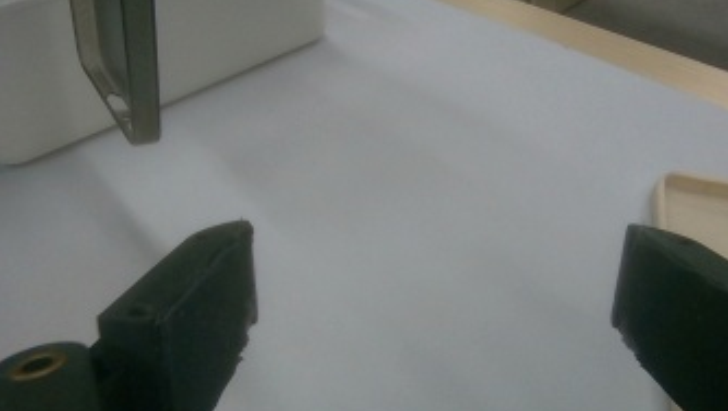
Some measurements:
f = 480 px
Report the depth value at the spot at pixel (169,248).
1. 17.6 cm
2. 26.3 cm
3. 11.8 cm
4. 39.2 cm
2.
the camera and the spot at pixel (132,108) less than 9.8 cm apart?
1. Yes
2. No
2.
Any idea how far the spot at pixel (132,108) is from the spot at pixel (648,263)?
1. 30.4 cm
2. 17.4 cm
2.
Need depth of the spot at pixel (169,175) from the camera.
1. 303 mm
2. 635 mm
1.
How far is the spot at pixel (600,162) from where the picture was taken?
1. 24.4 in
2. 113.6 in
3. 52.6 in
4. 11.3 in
4.
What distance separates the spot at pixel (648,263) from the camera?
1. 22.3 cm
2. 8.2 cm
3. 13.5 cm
2.
